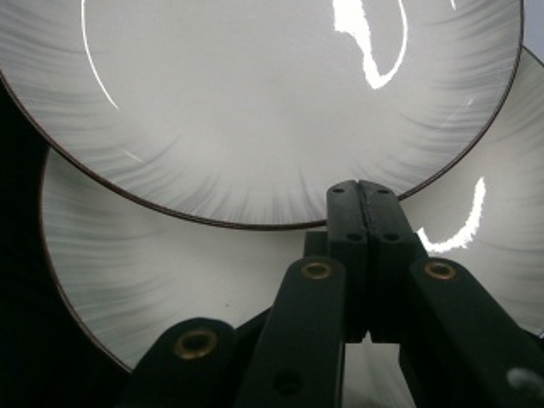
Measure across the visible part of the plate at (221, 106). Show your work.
Physical size: about 15.1 cm
Edge pixels: (28, 114), (493, 114)
Size in pixels = 493 - 28 = 465 px
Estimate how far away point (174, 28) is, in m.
0.15
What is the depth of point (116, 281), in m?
0.12
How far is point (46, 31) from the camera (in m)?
0.12
